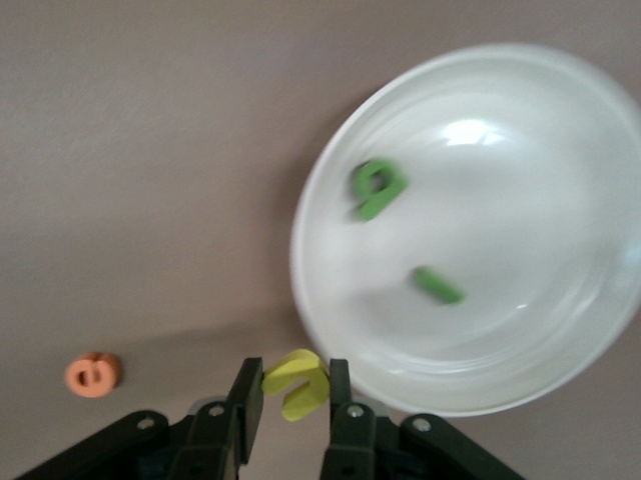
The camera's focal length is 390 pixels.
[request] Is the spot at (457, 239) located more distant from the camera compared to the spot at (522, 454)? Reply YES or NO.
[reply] NO
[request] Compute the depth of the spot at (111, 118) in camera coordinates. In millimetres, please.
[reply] 195 millimetres
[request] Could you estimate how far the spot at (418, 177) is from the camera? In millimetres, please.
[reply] 211 millimetres
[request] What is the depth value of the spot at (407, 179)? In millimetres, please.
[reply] 211 millimetres
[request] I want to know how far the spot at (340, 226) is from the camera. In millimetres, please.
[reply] 212 millimetres
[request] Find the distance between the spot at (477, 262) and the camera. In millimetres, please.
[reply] 226 millimetres
